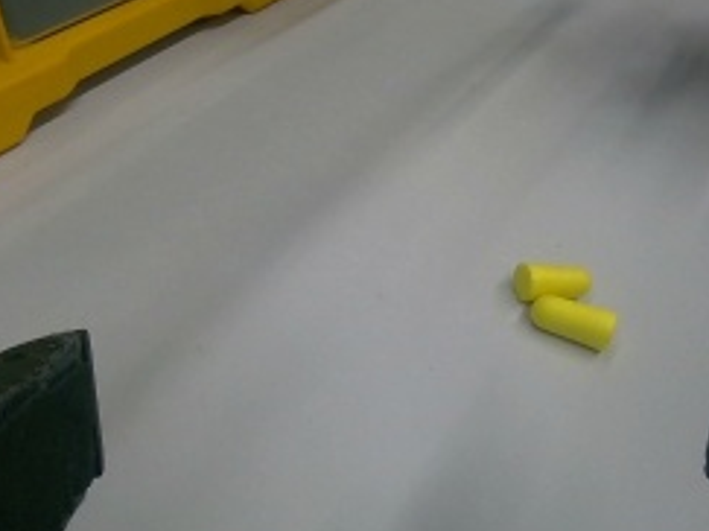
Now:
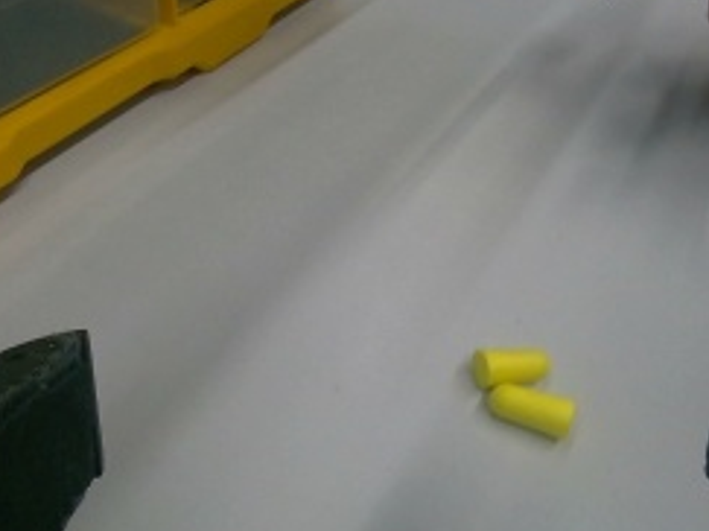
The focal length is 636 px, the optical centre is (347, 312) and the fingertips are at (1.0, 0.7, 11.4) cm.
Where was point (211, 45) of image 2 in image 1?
out of view
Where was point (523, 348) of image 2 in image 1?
[565, 265]
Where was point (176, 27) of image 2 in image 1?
out of view
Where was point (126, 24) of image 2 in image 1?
out of view
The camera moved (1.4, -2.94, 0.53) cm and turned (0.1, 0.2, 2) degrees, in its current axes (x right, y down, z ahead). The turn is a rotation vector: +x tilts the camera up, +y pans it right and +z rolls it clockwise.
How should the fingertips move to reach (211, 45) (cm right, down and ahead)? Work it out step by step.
Match in image 1: out of view, so can't triangulate
Depth ≈ 30.8 cm
Right of the camera ≈ -6.6 cm
Down from the camera ≈ -13.1 cm
Offset = (right, down, depth) − fingertips = (-6.6, -13.1, 30.8) − (1.0, 0.7, 11.4) = (-7.6, -13.8, 19.4) cm
Is that point where the fingertips would close? no
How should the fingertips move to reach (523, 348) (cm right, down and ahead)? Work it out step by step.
Match in image 1: (565, 265)
Lens distortion: small
Corrected for the turn = (565, 265) rotated by (-0.1, -0.2, -2) degrees = (561, 259)
Disparity in y = 259 − 348 = -89 px
Pixels from centre = 259 − 312 = -53 px
Depth = (focal length × move down − pixels from centre × move ahead) / disparity = (636 × (-2.94) − (-53) × 0.53) / (-89) = (-1869.84 − (-28.09)) / (-89) = -1841.75 / (-89) = 20.7 cm
Right of the camera = (x − centre x) × depth / focal length = (523 − 347) × 20.7 / 636 = 5.7 cm
Down from the camera = (y − centre y) × depth / focal length = (348 − 312) × 20.7 / 636 = 1.2 cm
Offset = (right, down, depth) − fingertips = (5.7, 1.2, 20.7) − (1.0, 0.7, 11.4) = (4.7, 0.5, 9.3) cm
Is that point where the fingertips would close? no
